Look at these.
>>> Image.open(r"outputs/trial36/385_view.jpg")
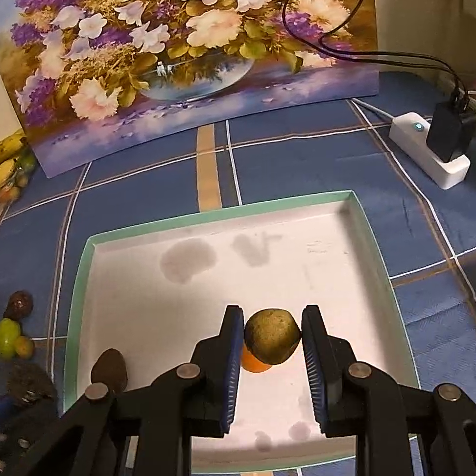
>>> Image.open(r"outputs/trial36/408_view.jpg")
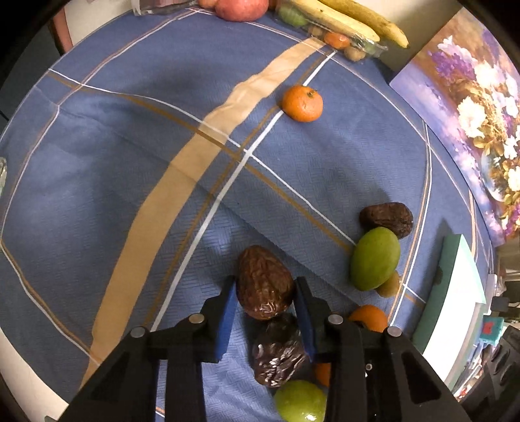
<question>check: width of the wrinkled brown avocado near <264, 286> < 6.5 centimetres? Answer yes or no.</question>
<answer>yes</answer>
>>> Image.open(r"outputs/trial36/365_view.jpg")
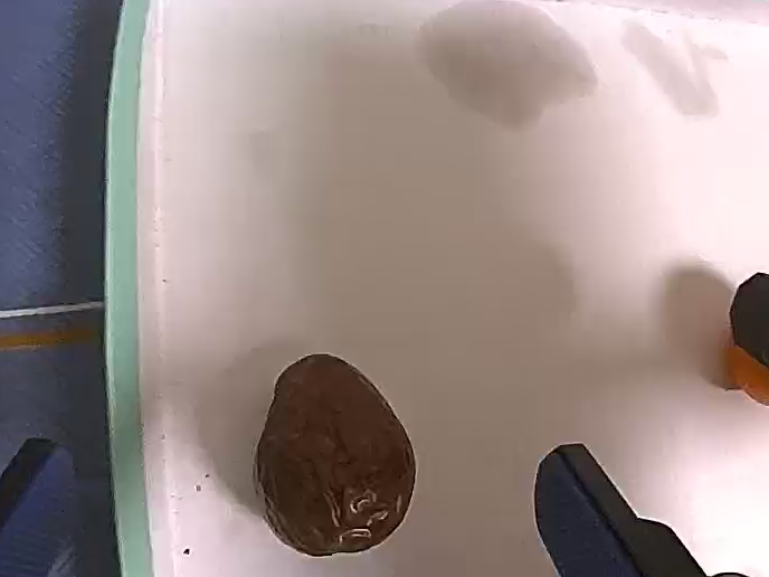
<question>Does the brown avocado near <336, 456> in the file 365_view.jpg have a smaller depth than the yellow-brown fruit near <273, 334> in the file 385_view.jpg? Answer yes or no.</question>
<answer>no</answer>
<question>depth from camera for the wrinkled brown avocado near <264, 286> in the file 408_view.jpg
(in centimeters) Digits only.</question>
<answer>10.2</answer>
